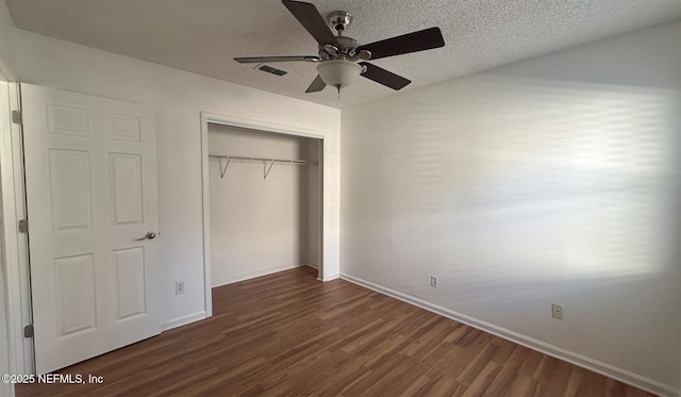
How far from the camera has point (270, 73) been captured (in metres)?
2.82

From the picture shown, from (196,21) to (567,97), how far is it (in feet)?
9.20

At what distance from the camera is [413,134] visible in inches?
130

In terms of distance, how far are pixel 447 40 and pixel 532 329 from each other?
249 cm

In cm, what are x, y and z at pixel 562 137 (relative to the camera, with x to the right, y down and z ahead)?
(178, -49, 231)

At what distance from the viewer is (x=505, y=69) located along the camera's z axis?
2.59 m

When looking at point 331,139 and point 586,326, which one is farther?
point 331,139

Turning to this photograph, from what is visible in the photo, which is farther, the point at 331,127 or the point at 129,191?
the point at 331,127

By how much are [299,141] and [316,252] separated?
186 centimetres

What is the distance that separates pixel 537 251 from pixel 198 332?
315 centimetres

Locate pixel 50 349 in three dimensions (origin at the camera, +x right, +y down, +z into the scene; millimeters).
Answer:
(-2138, 1114, 2127)

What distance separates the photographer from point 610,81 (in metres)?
2.10

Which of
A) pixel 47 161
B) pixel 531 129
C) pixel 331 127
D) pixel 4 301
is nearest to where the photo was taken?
pixel 4 301

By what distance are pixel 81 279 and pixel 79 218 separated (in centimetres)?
48

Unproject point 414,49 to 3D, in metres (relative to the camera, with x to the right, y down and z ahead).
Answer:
(0.41, -0.82, 1.59)

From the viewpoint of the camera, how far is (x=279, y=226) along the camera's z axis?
14.9 feet

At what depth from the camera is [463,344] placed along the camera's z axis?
2564mm

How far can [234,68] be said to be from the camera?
2.71 m

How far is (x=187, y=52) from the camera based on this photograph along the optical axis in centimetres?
239

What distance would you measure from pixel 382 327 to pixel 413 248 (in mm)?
967

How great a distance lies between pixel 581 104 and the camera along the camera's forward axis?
7.26 feet

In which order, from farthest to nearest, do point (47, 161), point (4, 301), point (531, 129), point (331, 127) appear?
point (331, 127) → point (531, 129) → point (47, 161) → point (4, 301)

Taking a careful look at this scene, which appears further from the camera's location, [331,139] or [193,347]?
[331,139]
